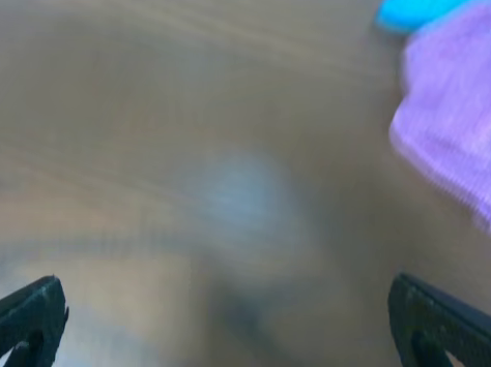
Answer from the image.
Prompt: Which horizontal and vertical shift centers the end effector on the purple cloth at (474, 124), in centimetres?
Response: 18.5 right, 0.7 up

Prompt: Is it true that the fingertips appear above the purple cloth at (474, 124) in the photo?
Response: no

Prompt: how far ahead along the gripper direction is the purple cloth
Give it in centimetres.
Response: 16.8

